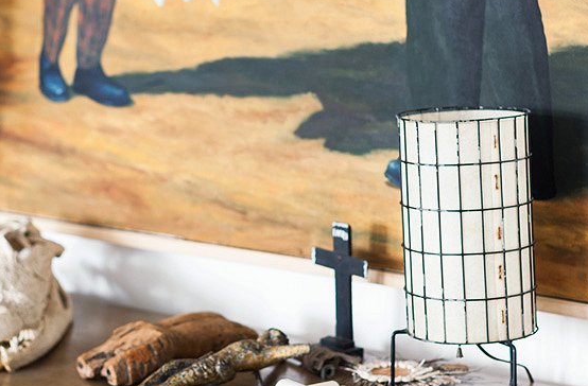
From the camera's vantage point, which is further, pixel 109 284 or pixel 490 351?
pixel 109 284

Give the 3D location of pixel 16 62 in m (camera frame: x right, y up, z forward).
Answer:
(-0.47, 0.22, 2.21)

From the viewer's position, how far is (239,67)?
1948 mm

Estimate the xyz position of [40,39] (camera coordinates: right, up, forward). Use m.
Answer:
(-0.42, 0.26, 2.16)

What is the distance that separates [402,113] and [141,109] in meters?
0.52

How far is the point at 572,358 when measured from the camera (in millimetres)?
1769

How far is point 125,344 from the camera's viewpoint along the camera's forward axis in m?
1.77

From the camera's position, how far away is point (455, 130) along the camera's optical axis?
1541 millimetres

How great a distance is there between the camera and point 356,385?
1.74 meters

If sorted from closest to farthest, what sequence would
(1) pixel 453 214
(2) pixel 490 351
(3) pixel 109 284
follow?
1. (1) pixel 453 214
2. (2) pixel 490 351
3. (3) pixel 109 284

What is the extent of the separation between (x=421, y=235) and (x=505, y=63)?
283 millimetres

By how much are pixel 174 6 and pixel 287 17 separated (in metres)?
0.21

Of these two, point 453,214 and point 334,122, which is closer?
point 453,214

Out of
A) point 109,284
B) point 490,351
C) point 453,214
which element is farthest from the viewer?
point 109,284

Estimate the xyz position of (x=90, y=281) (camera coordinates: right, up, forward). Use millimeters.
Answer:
(-348, -152, 2230)

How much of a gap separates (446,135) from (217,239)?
57 centimetres

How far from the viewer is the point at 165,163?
2053 millimetres

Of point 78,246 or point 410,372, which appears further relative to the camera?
point 78,246

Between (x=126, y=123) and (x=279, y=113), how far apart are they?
30cm

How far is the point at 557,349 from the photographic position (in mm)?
1778

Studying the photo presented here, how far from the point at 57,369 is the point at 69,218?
0.43m

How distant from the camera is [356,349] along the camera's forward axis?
184cm

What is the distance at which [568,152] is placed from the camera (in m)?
1.69
